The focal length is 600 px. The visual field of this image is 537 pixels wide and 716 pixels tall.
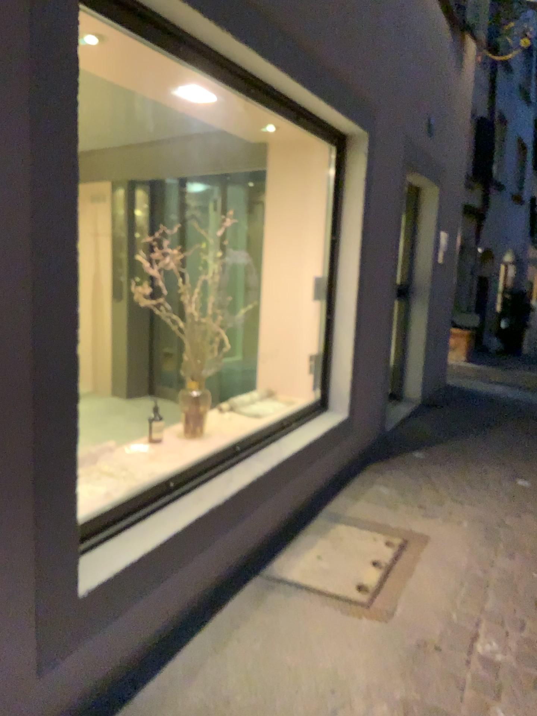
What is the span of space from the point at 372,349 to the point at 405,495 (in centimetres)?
109

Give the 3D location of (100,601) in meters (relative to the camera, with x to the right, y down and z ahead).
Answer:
(-0.49, 0.74, 1.78)

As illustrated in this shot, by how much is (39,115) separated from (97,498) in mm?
1256

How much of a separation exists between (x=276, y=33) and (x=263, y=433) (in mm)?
1810

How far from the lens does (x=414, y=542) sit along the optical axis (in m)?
2.86

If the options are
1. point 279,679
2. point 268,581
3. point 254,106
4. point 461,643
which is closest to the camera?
point 279,679

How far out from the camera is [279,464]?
2.96 meters

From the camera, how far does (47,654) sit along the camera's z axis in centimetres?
158

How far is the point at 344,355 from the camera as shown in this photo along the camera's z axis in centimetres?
373

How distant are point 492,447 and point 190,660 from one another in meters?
3.22

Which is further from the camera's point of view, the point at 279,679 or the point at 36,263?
the point at 279,679

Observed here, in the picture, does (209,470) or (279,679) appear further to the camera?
(209,470)

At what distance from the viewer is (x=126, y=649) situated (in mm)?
1881

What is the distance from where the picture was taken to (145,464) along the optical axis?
246cm

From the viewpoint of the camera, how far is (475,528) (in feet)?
10.1

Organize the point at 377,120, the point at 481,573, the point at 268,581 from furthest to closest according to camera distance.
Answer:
the point at 377,120, the point at 481,573, the point at 268,581

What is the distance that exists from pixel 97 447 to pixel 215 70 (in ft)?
5.34

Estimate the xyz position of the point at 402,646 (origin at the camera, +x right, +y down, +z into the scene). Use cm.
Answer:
(47, 102, 208)

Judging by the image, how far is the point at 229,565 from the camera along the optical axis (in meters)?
2.52

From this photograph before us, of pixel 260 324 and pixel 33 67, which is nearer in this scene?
pixel 33 67

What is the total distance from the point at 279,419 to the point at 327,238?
1168 millimetres

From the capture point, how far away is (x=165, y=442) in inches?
108

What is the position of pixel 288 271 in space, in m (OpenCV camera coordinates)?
(0.13, -0.50, 3.80)
